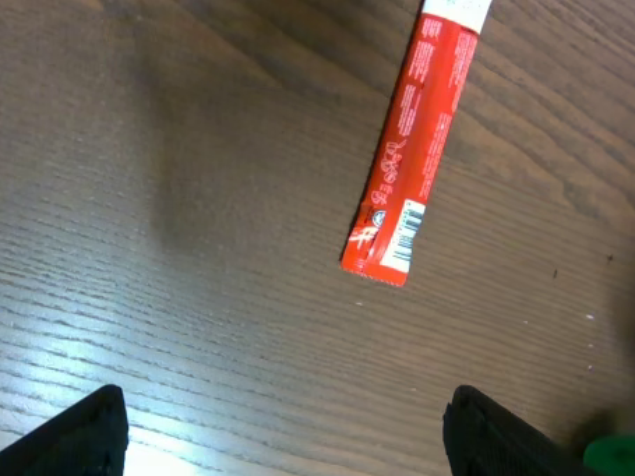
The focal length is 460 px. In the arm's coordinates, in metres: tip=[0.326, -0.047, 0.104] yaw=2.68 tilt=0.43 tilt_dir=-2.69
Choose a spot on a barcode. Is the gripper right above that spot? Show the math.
Barcode: pixel (398, 254)
Spot straight below the gripper: (215, 292)
Gap right in the image ≈ 0.086 m
Gap up in the image ≈ 0.016 m
Image right, in the arm's axes = (cos(yaw), sin(yaw)) = (cos(2.68), sin(2.68)) = (-0.895, 0.445)
Image up, in the arm's axes = (-sin(yaw), cos(yaw)) = (-0.445, -0.895)
Move = gap right * image right + gap up * image up = 0.086 * (-0.895, 0.445) + 0.016 * (-0.445, -0.895) = (-0.084, 0.024) m
Target = tip + move = (0.326, -0.047) + (-0.084, 0.024) = (0.242, -0.023) m
Distance to move = sqrt((-0.084)^2 + 0.024^2) = 0.087 m
Lined up (within 0.02 m)? 0.087 >= 0.02, so no
